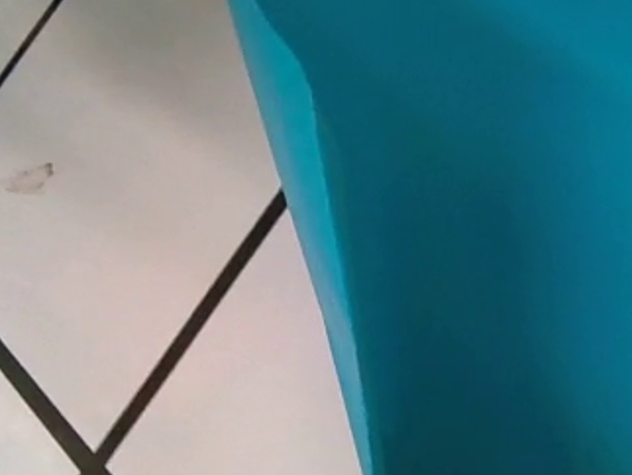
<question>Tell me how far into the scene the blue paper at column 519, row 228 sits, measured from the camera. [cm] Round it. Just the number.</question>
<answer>11</answer>
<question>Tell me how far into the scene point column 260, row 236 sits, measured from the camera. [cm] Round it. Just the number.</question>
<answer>13</answer>
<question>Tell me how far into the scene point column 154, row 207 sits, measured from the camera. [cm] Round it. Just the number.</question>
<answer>15</answer>
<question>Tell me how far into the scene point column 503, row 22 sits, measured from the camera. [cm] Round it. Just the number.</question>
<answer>12</answer>
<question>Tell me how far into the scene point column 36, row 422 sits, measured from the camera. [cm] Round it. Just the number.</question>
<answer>14</answer>
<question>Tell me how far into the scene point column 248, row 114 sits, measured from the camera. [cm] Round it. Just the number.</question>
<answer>15</answer>
